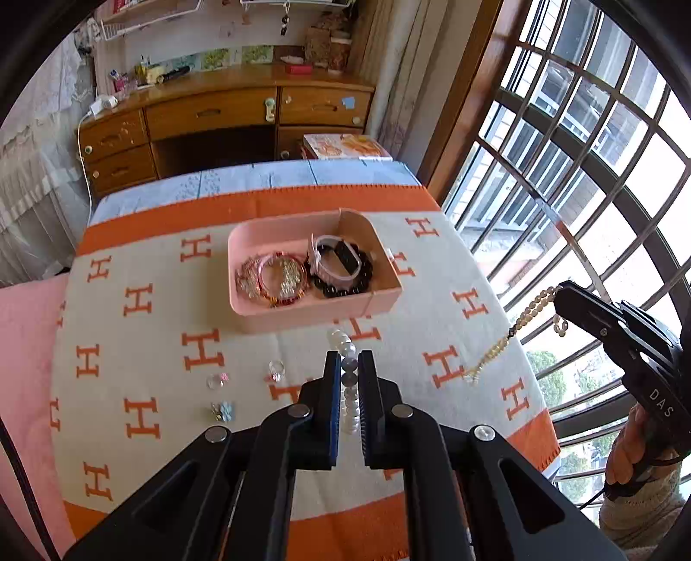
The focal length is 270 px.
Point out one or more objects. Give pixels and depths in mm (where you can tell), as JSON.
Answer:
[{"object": "pink box", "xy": [302, 319], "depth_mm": 272}, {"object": "barred window", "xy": [605, 172]}, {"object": "wooden desk", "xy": [225, 116], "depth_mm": 706}, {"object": "blue flower brooch", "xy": [225, 409], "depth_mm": 216}, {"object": "necklace", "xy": [496, 345]}, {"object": "orange-and-cream blanket", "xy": [151, 345], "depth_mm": 239}]

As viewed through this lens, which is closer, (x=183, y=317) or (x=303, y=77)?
(x=183, y=317)

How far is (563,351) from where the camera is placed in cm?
118.0

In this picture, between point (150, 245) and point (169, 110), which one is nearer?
point (150, 245)

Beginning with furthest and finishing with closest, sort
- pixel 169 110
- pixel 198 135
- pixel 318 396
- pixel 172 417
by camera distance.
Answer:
pixel 198 135
pixel 169 110
pixel 172 417
pixel 318 396

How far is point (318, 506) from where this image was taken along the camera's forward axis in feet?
0.615

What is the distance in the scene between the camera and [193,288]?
28.9 cm

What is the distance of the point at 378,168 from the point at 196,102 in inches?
27.59

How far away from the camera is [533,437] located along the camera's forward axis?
24.6 cm

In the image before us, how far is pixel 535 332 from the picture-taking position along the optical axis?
0.592m

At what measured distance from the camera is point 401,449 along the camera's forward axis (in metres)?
0.068

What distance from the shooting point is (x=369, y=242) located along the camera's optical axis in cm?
33.0

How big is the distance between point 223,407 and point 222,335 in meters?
0.082

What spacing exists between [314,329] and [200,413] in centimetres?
15.4

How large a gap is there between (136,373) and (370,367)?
0.272 metres

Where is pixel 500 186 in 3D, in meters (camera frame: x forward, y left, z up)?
(1.105, -0.800, 0.544)

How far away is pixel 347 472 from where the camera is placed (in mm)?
211

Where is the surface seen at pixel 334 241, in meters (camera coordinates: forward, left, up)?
(0.331, 0.012, 0.066)
